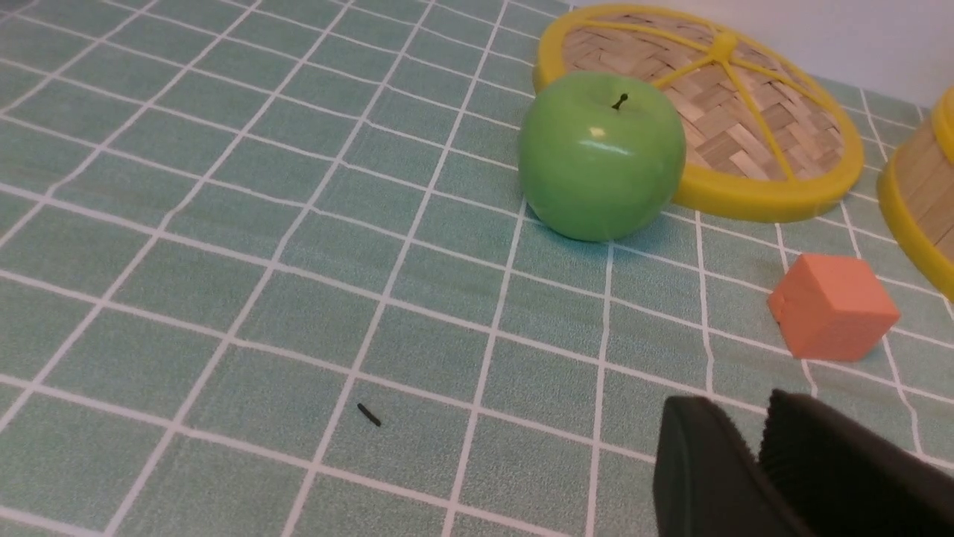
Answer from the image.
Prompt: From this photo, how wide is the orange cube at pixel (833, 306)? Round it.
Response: Approximately 5 cm.

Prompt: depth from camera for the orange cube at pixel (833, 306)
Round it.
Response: Approximately 29 cm.

